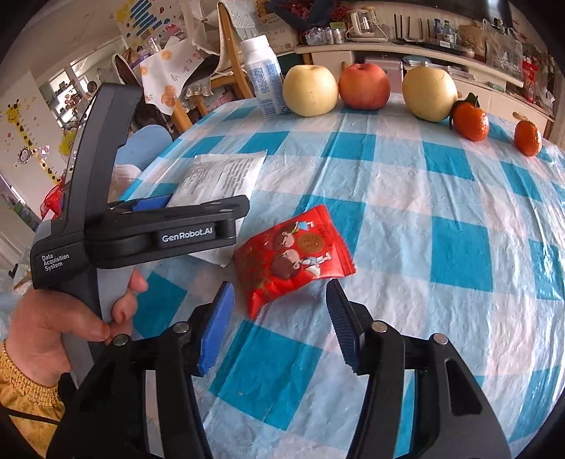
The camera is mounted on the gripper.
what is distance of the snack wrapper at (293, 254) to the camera Approximately 12.2 cm.
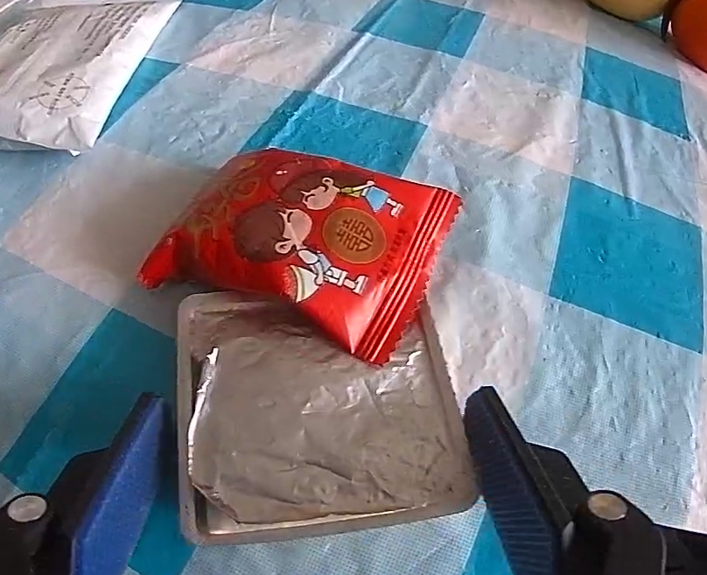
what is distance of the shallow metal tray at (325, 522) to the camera Approximately 10.1 cm.
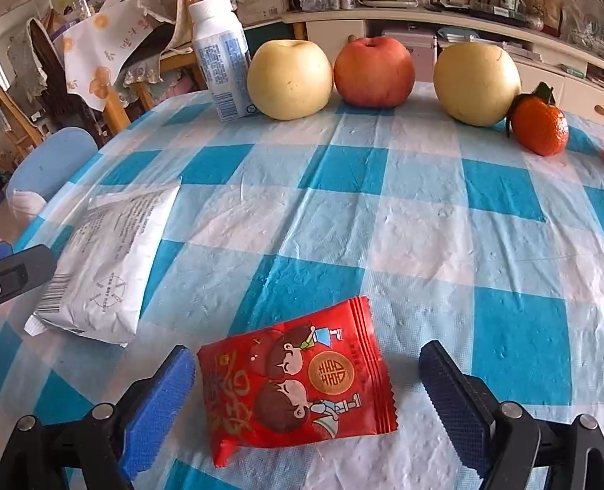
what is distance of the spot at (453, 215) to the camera Approximately 16.2 cm.
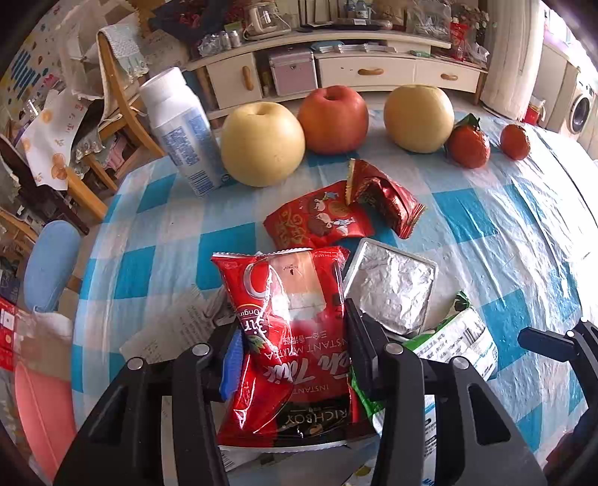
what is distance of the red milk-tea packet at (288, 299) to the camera Approximately 10.6 cm.
